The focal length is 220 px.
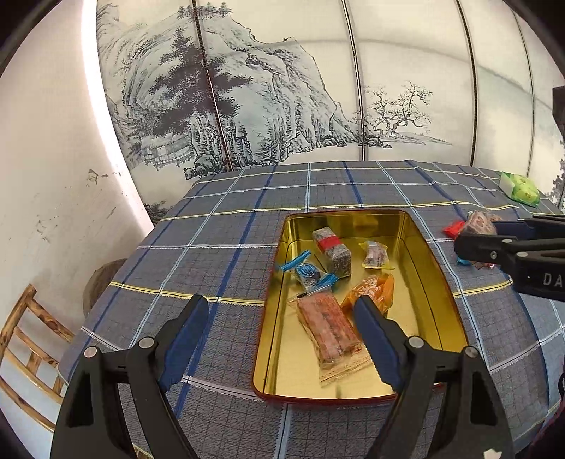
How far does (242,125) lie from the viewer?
677mm

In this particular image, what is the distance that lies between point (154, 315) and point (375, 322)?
28.0cm

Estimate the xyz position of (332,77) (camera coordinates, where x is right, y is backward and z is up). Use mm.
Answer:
(168, -555, 535)

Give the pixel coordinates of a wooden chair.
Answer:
(28,335)

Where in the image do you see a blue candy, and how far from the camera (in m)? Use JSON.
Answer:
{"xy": [307, 272], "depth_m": 0.248}

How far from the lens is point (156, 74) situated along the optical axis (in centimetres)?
52.5

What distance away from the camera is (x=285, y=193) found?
48.3 centimetres

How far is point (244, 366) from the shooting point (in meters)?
0.187

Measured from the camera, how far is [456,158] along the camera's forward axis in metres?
0.607

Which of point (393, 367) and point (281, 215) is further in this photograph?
point (281, 215)

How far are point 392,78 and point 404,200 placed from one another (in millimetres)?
501

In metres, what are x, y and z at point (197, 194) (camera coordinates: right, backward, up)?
(-0.240, -0.583, 0.132)

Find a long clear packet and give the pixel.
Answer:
[328,327]

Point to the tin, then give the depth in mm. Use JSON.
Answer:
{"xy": [417, 318], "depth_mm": 193}

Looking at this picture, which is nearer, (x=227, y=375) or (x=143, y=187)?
(x=227, y=375)

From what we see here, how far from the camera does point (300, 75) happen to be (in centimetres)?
56.0

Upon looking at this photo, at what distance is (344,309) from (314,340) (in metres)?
0.048

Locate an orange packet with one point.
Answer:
(371, 290)

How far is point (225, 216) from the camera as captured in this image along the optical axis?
44.0 centimetres

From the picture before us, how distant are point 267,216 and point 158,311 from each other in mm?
256

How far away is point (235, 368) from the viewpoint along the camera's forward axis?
18.6cm

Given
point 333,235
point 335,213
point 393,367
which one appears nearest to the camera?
point 393,367

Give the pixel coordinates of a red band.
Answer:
(328, 242)
